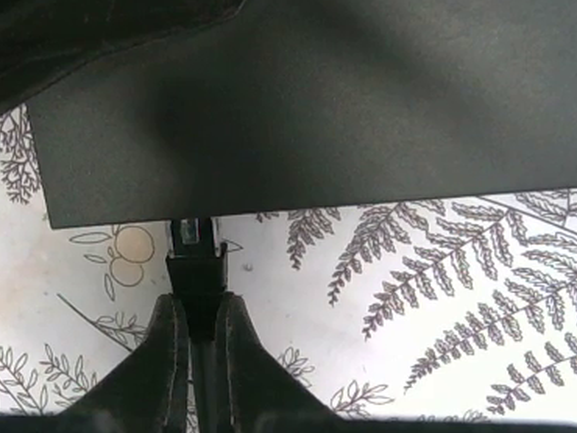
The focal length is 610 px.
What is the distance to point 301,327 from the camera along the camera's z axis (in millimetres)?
156

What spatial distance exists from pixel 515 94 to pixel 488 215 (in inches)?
1.56

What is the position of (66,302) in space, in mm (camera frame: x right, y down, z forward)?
(-58, 23, 153)

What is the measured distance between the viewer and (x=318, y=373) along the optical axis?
159 mm

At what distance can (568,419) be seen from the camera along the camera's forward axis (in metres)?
0.163

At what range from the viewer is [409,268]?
0.499ft

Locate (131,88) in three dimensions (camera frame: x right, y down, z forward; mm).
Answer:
(-30, -24, 114)

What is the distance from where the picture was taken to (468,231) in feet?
0.492

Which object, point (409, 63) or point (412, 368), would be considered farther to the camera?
point (412, 368)

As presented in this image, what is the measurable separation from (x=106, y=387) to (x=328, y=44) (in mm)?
71

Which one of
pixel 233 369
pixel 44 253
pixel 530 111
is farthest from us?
pixel 44 253

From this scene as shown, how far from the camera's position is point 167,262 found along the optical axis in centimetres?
14.3

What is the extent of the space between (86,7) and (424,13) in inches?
2.38

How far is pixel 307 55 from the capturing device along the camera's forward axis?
0.373ft

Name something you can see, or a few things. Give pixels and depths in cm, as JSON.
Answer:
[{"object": "plug", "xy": [192, 243], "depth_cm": 14.1}]

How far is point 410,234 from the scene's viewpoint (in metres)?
0.150

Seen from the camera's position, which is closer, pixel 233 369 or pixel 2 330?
pixel 233 369

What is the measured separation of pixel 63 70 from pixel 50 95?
2.3 centimetres
